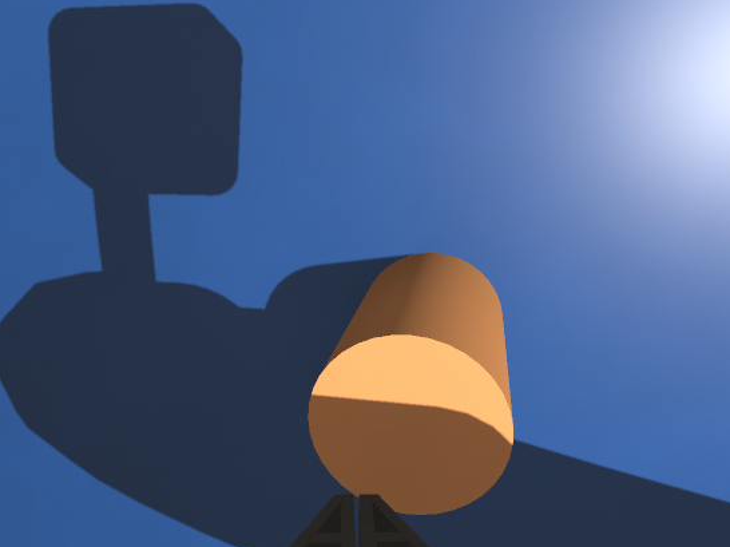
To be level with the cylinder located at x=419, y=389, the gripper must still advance 13 mm.
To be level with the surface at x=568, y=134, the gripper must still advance 63 mm.
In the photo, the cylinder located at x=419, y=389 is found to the right of the gripper.
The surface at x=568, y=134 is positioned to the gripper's right.
